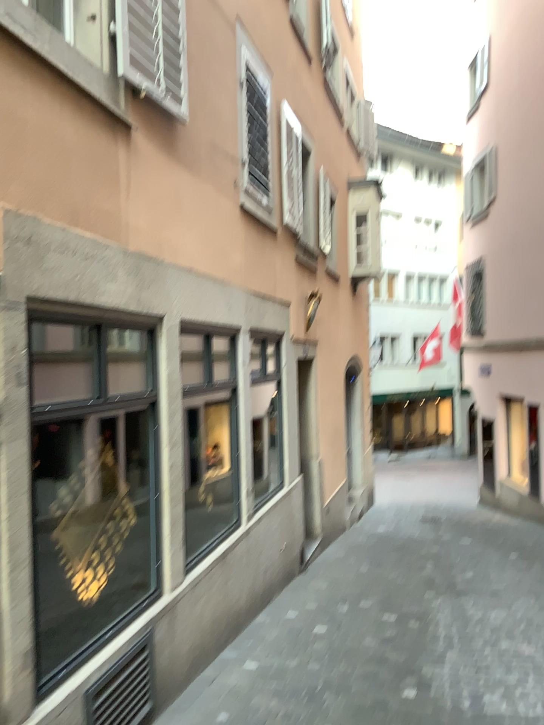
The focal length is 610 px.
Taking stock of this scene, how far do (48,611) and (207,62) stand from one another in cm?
377

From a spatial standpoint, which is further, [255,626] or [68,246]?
[255,626]

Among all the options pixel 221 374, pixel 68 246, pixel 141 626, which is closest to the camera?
pixel 68 246

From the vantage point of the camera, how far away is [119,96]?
10.4 ft

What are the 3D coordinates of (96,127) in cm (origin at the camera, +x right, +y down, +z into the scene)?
(-86, -114, 296)

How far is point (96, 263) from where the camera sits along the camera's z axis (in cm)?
296

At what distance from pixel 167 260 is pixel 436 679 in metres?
3.22

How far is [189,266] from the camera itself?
13.4 ft

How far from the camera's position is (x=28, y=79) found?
96.7 inches

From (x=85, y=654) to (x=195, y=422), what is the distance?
183cm

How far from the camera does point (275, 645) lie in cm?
442

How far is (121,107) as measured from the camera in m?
3.20

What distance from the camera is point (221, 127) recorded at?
4.71 metres

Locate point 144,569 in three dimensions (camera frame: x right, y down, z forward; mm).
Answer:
(-756, 1229, 3561)

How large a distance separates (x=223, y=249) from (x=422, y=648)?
330 centimetres

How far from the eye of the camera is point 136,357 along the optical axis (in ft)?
11.9

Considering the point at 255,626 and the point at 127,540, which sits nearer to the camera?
the point at 127,540

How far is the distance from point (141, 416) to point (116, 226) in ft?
3.65

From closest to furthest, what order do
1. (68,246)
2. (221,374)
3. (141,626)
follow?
(68,246)
(141,626)
(221,374)

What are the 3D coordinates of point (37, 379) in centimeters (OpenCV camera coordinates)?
(-106, 9, 272)

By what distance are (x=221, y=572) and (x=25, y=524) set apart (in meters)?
2.33

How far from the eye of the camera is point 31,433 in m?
2.54
